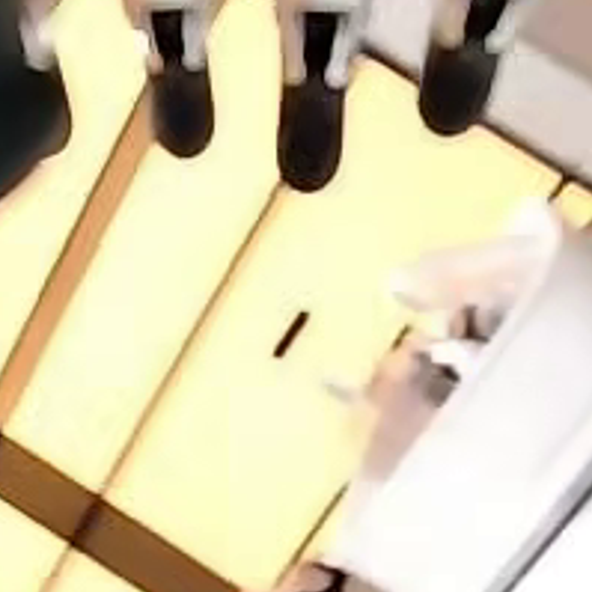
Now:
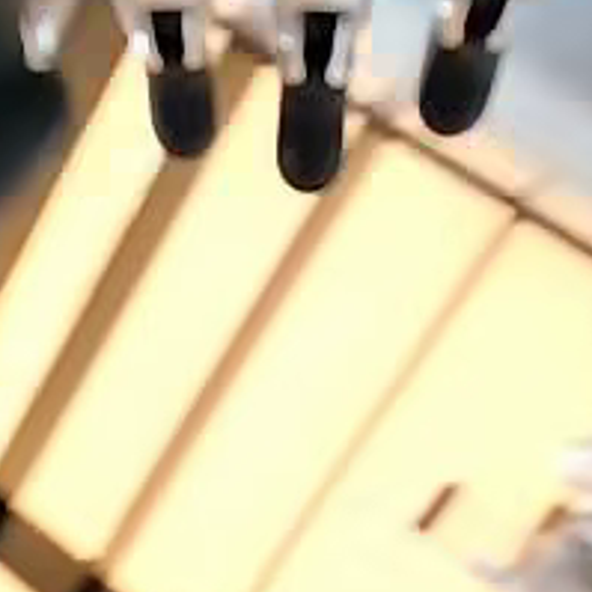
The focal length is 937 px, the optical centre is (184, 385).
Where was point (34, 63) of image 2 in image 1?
on the gripper
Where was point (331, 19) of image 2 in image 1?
on the gripper
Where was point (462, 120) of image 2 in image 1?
on the gripper
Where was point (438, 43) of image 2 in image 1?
on the gripper
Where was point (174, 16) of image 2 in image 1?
on the gripper
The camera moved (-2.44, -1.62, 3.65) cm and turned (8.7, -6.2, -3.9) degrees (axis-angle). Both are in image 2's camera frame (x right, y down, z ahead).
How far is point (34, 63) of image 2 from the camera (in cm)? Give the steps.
Match in image 1: it moves with the camera, so can't triangulate
Estimated depth ≈ 6.0 cm
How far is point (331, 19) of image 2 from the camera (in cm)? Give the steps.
Match in image 1: it moves with the camera, so can't triangulate
Estimated depth ≈ 14.6 cm
